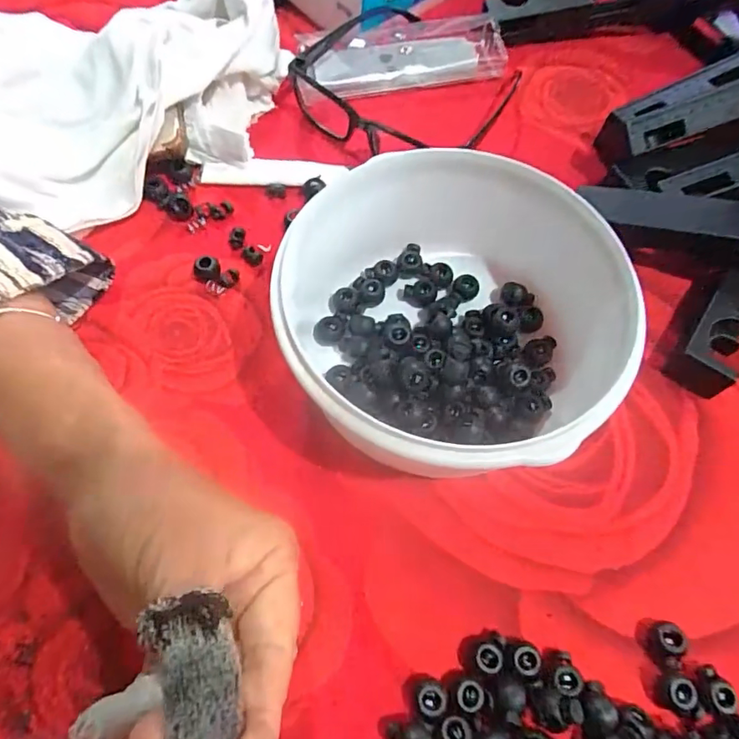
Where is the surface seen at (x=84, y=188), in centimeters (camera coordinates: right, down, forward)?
(-17.3, -11.0, 31.3)

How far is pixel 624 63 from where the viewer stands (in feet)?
1.41

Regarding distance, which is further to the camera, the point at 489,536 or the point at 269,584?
the point at 489,536

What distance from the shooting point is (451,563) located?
0.831ft

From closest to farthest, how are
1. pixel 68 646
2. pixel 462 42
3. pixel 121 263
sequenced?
pixel 68 646 < pixel 121 263 < pixel 462 42

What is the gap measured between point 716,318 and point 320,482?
0.24 meters

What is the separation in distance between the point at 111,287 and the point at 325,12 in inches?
11.32

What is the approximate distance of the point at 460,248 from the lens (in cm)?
32.2

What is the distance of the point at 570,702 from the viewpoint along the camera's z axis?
213 mm

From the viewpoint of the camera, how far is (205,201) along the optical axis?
33.6cm

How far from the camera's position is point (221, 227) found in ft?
1.10

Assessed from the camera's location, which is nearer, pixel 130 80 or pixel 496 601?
pixel 496 601

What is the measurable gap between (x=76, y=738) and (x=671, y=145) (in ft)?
1.39

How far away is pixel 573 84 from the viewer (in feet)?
1.36

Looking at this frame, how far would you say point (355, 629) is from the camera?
0.786 ft

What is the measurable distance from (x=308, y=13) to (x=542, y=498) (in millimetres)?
418

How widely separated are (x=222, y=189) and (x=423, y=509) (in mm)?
243

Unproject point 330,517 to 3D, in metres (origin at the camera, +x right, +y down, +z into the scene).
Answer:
(-0.020, 0.075, 0.262)

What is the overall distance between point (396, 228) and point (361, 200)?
0.04m

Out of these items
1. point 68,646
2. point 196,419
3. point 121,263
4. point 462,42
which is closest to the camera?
point 68,646

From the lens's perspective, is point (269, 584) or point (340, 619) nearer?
point (269, 584)

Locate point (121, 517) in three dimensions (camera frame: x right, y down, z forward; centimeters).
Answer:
(-8.6, 5.2, 18.0)

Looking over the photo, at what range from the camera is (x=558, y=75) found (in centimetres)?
41.6
